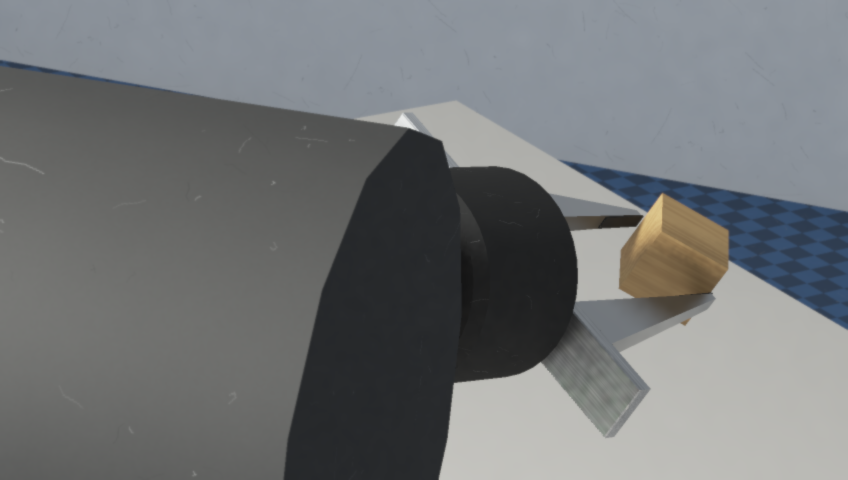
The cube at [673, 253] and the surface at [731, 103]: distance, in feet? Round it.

About 8 ft

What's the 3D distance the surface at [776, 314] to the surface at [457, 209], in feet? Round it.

About 4 ft

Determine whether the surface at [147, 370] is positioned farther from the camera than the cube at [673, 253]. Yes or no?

No

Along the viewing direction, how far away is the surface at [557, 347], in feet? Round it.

About 3 ft

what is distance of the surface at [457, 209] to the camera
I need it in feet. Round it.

About 2 ft

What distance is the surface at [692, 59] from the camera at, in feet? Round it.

About 12 ft

